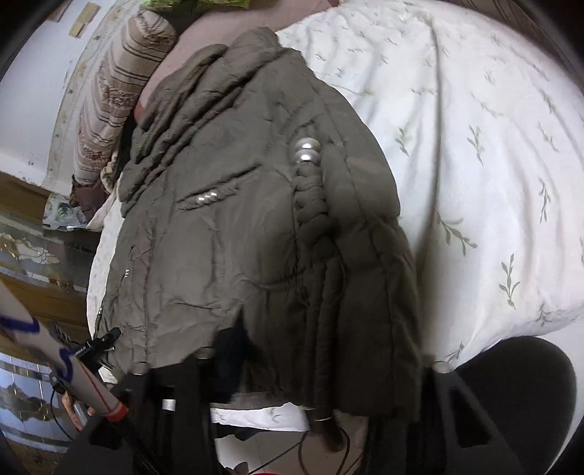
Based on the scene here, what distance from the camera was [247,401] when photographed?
0.116m

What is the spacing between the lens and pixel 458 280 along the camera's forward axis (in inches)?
2.78

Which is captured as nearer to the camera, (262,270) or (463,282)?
(463,282)

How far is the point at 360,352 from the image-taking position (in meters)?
0.071

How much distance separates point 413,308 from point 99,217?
1.068m

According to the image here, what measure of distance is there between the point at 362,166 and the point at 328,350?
0.077 meters

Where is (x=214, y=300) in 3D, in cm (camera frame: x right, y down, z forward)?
(-5.2, 3.4, 14.9)

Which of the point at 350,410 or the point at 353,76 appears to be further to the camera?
the point at 353,76

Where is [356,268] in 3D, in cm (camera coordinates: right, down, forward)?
(2.5, 0.6, 8.1)

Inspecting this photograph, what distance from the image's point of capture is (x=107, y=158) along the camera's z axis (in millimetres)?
632

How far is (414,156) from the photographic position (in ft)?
0.317

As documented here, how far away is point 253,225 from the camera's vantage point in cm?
12.7

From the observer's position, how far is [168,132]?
0.286m

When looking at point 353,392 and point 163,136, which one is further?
point 163,136

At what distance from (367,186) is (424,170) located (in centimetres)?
3.9

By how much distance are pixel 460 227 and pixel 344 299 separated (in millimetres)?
59

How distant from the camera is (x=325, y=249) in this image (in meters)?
0.091

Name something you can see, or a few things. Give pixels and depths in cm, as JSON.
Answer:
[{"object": "ruched button placket", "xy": [310, 197], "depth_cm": 9.7}]
